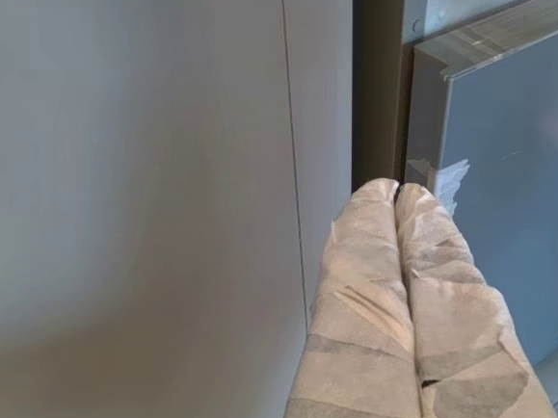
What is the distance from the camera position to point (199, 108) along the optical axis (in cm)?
49.7

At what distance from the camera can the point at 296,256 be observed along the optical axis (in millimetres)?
676

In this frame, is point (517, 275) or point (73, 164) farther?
point (517, 275)

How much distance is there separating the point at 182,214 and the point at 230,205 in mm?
47

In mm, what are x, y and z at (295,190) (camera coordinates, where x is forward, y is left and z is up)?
(616, -15, 18)

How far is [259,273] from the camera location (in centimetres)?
65.9

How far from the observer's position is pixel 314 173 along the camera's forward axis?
0.617 metres

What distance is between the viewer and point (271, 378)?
0.792 m

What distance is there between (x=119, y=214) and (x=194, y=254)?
96 mm

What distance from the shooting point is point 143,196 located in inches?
20.36

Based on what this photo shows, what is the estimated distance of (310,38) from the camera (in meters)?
0.520

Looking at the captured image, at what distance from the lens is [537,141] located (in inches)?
25.61

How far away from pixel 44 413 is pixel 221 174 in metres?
0.278

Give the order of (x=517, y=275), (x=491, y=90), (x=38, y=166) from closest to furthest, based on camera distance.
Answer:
1. (x=38, y=166)
2. (x=491, y=90)
3. (x=517, y=275)

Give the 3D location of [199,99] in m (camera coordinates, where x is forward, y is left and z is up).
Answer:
(0.492, 0.060, 0.082)

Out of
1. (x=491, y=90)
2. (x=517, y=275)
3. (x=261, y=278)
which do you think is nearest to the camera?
(x=491, y=90)

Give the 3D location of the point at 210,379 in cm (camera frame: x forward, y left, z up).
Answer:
(71.8, 7.8, -19.2)

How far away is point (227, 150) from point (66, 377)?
254mm

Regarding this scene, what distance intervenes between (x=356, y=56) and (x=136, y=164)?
23.7 cm

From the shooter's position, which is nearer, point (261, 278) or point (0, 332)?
point (0, 332)

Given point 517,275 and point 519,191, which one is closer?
point 519,191

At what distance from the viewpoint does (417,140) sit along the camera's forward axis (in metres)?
0.590

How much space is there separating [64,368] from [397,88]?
0.392m
